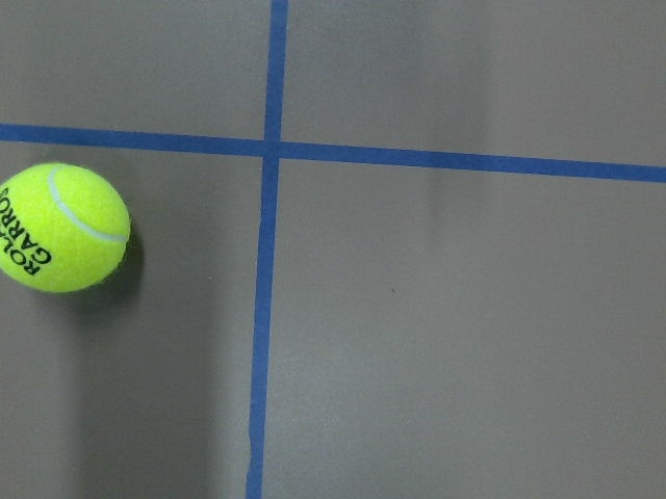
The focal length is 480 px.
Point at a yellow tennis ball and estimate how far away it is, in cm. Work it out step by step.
Position in the image: (63, 215)
Opposite edges: (65, 164), (65, 291)
Size in pixels = 291 - 164 = 127 px
Real size: about 6.6 cm
Depth = focal length * real size / size in pixels = 480 * 6.6 / 127 = 24.9 cm
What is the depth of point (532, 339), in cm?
31.6
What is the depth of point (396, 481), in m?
0.32
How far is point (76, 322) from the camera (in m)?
0.30
